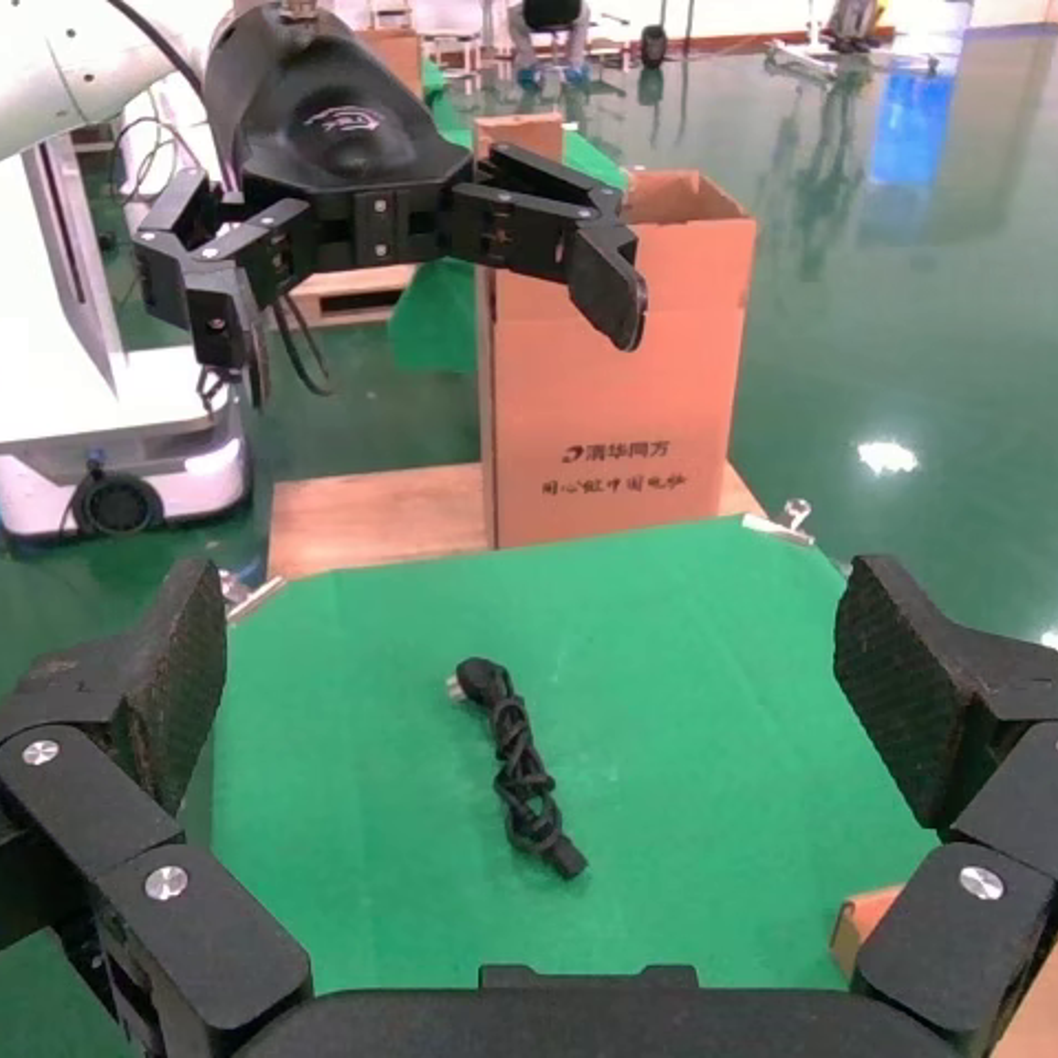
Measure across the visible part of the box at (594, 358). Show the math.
Physical size ≈ 40.3 cm
Endpoints: (479, 362), (739, 354)
Apparent size = √((739 − 479)² + (362 − 354)²) = 260 px
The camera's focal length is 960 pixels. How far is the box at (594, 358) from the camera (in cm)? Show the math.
Distance = focal length × physical size ÷ apparent size = 960 × 40.3 ÷ 260 = 148.8 cm
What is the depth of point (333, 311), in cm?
333.5
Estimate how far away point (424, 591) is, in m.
0.916
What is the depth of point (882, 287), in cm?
312.0
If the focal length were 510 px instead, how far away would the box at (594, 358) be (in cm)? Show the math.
Distance = focal length × physical size ÷ apparent size = 510 × 40.3 ÷ 260 = 79.0 cm
